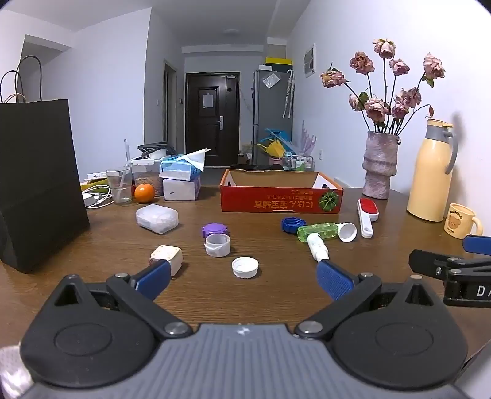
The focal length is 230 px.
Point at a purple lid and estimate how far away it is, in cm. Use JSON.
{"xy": [214, 227], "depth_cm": 47.3}
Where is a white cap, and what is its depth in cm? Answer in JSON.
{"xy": [244, 266], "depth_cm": 35.0}
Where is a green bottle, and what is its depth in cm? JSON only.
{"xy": [328, 230], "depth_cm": 45.4}
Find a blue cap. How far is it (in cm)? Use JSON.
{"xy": [290, 225], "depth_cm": 47.5}
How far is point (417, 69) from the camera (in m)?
0.667
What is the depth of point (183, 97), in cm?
438.2
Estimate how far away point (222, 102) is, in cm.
453.8
